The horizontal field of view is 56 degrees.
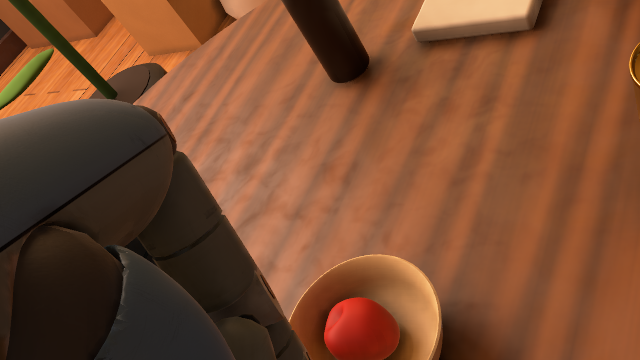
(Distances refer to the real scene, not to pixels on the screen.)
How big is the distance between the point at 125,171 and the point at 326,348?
1.102 feet

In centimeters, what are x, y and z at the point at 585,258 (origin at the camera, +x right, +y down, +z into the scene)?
(18.6, 5.5, 41.8)

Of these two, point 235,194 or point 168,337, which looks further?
point 235,194

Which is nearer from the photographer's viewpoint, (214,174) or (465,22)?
(465,22)

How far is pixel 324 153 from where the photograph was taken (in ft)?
2.044

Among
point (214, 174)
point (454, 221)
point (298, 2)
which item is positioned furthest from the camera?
point (214, 174)

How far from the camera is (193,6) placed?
265.8 centimetres

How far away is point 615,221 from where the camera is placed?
42.4 centimetres

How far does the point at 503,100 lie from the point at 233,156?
0.312 m

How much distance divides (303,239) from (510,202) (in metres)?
0.191

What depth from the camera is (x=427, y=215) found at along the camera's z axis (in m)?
0.508

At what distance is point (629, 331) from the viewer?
374 millimetres

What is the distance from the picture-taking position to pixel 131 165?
155 mm

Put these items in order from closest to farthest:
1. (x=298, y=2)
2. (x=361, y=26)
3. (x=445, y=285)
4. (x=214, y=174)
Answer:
(x=445, y=285) → (x=298, y=2) → (x=214, y=174) → (x=361, y=26)

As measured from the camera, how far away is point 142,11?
2675 mm

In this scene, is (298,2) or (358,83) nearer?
(298,2)

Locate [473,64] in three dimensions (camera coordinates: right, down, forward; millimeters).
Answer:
(154, -116, 600)

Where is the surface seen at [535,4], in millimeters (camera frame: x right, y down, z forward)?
(212, -173, 588)

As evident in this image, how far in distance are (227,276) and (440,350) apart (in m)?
0.234

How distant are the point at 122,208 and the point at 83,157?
0.017m

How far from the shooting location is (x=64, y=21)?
349.7 centimetres

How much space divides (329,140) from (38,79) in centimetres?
337.7

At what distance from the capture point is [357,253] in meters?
0.518
